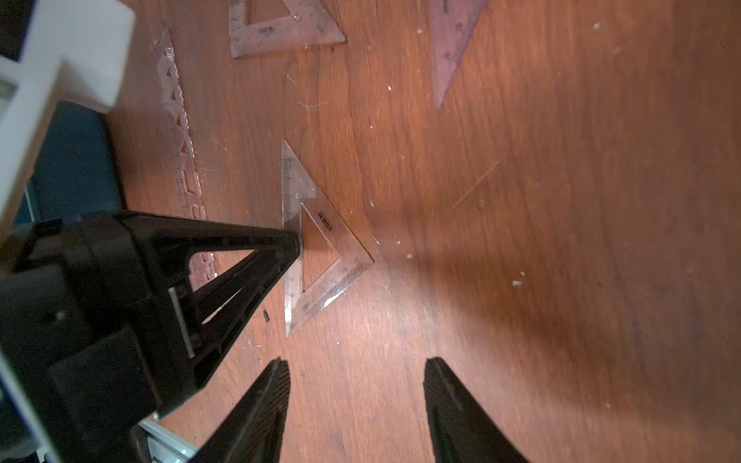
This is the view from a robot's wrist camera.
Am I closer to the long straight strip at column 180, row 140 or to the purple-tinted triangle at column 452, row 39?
The purple-tinted triangle is nearer.

